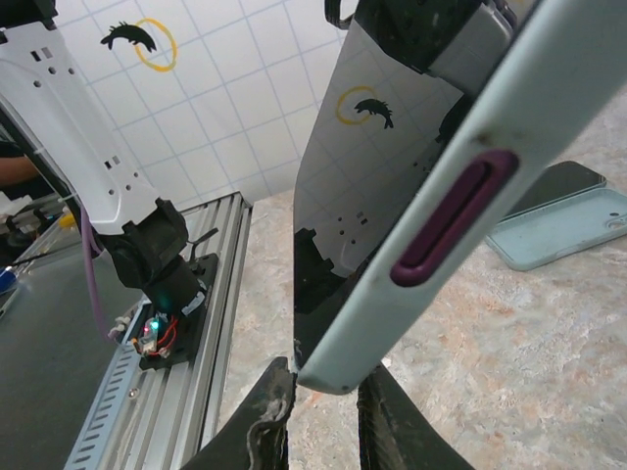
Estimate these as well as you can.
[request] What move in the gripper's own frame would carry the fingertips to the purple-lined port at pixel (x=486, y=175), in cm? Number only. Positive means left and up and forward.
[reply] (-1.5, 6.1, -3.3)
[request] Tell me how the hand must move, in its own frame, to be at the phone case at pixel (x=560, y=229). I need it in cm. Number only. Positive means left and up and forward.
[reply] (-25.4, -9.9, 30.0)
